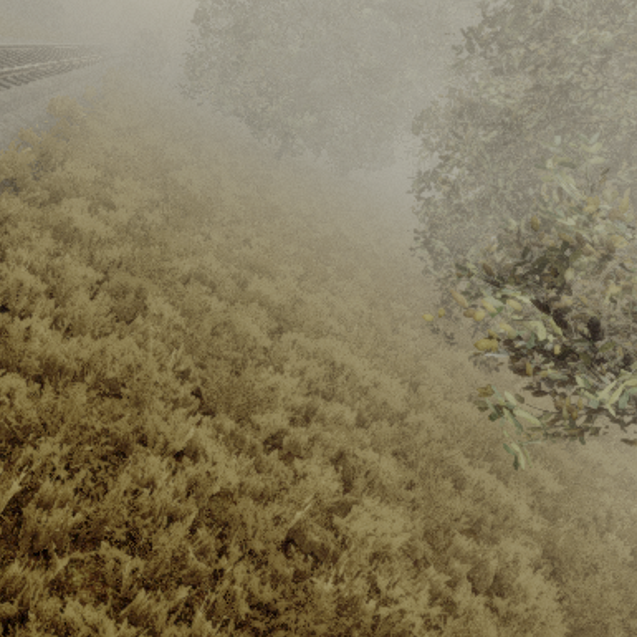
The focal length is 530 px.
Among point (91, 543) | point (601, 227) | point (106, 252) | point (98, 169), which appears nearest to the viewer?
point (91, 543)

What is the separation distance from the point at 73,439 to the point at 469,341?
939 cm

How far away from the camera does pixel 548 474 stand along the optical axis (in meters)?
7.31

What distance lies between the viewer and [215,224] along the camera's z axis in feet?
38.2

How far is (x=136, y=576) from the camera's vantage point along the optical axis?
137 inches

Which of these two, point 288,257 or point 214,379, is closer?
point 214,379

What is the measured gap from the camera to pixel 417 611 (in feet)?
13.7

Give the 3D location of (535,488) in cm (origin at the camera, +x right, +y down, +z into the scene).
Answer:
(272, 221, 737)

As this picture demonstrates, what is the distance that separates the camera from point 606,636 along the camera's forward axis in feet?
17.9

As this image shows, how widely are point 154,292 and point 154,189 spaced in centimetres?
585

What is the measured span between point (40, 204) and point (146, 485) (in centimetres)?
658

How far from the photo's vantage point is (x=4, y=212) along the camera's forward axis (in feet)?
21.9

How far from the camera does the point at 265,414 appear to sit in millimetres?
5636

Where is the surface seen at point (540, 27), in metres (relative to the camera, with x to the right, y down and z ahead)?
(3.73, -5.06, 9.95)

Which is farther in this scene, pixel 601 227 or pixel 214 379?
pixel 601 227

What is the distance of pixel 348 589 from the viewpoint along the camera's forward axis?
4189 millimetres

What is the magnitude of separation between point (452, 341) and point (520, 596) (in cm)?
735

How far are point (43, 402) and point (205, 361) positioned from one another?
6.85 feet

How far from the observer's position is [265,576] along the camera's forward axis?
397cm

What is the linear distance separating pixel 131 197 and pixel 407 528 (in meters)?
7.96

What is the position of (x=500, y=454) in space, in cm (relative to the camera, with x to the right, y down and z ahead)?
(242, 187, 776)

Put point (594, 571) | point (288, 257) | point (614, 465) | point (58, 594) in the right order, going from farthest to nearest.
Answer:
point (288, 257)
point (614, 465)
point (594, 571)
point (58, 594)

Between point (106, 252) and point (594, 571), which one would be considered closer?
point (594, 571)
